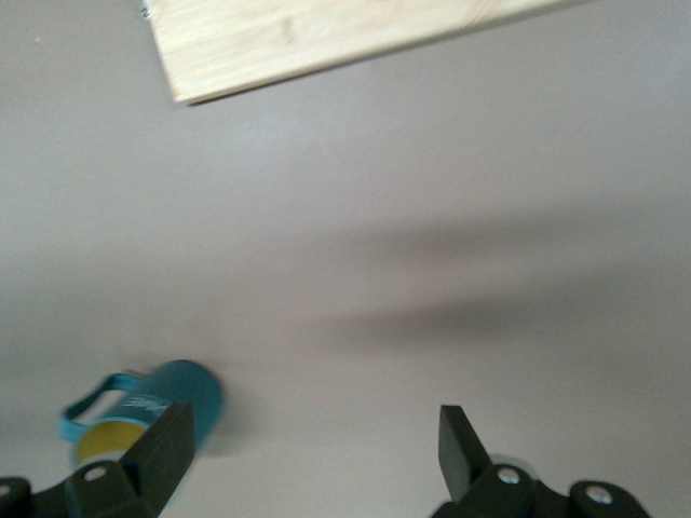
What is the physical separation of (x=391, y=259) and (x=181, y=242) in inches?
7.13

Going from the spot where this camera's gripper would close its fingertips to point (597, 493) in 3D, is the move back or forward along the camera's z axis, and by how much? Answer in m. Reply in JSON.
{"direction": "back", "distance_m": 0.069}

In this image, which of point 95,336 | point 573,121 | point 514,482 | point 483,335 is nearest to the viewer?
point 514,482

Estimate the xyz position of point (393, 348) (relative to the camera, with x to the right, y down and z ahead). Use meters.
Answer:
(0.040, 0.077, 0.369)

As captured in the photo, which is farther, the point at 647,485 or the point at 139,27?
the point at 647,485

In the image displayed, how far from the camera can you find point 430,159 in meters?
0.331

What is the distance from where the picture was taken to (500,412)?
0.375 meters

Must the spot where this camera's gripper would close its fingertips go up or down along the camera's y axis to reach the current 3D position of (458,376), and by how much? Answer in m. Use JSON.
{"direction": "down", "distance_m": 0.043}

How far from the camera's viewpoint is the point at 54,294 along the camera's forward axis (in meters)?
0.380

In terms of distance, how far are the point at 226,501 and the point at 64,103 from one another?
15.63 inches

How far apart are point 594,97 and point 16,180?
47.8cm

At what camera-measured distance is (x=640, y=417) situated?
366mm

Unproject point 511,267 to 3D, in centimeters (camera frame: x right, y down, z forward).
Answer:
(13.5, 0.5, 34.5)

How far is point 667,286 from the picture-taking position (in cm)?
33.9

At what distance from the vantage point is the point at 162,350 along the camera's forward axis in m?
0.385

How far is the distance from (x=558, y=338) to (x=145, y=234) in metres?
0.368

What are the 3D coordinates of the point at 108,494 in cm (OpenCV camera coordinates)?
(-5.6, 5.5, 9.7)

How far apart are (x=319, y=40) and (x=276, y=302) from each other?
0.212 metres

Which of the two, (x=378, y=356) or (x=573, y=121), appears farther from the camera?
(x=378, y=356)

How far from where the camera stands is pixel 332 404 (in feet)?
1.267

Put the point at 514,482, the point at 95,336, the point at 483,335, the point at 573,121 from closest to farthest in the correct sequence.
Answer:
the point at 514,482, the point at 573,121, the point at 483,335, the point at 95,336

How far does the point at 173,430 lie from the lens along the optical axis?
132mm

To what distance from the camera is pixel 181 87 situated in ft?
1.034

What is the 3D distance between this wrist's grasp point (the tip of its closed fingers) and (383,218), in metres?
0.208

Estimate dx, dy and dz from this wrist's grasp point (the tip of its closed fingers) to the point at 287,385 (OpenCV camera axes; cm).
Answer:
(-4.5, 5.6, 22.1)

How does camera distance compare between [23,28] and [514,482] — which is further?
[23,28]

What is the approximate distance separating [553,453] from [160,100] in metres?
0.460
